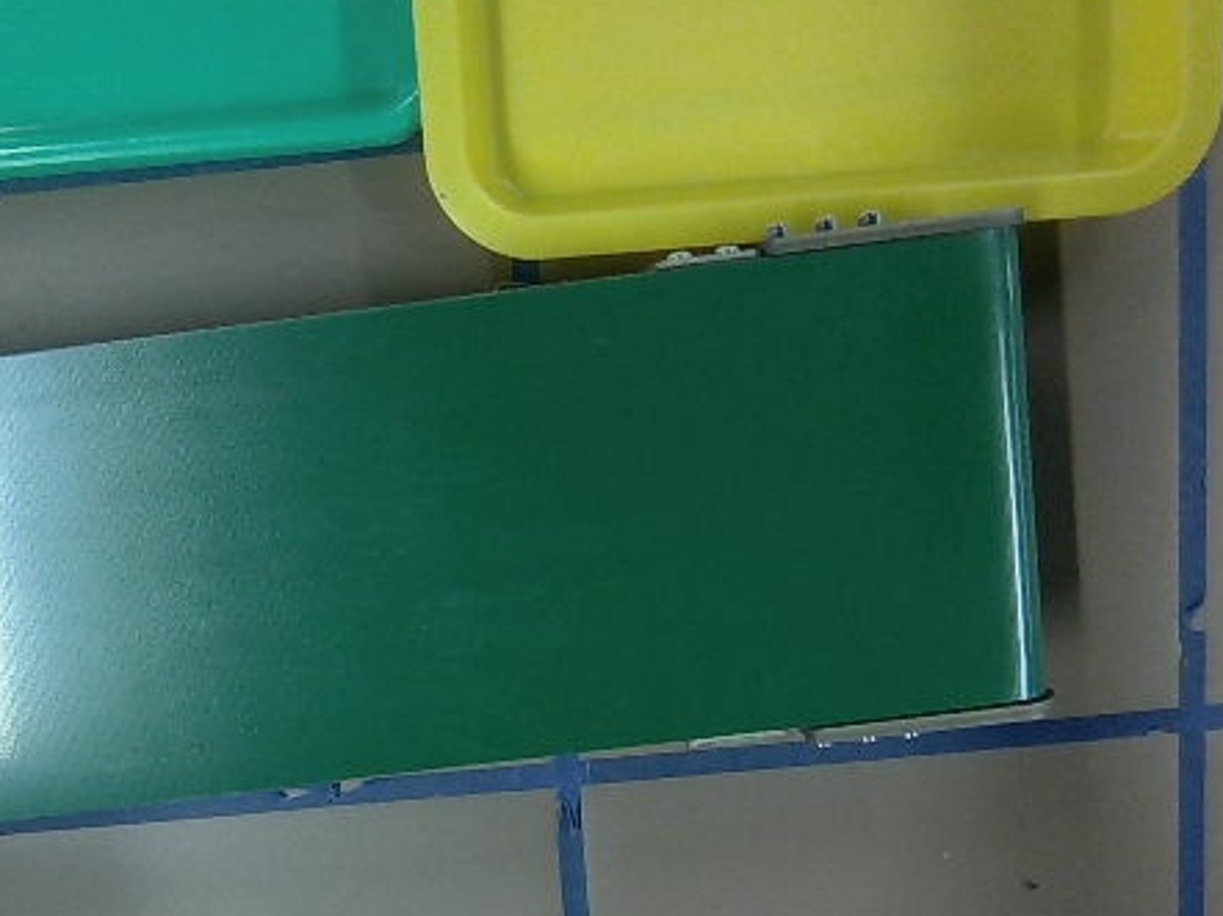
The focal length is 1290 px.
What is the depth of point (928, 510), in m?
0.408
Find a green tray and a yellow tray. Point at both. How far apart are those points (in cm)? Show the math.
Green tray: at (684, 505), depth ≈ 40.9 cm
Yellow tray: at (648, 81), depth ≈ 45.3 cm
Difference across the image ≈ 15.2 cm
Depth difference = 45.3 − 40.9 = 4.4 cm
Straight-line distance = √(difference across the image² + depth difference²) = √(15.2² + 4.4²) = 15.8 cm
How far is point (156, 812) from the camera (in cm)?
50.2
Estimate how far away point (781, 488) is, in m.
0.408
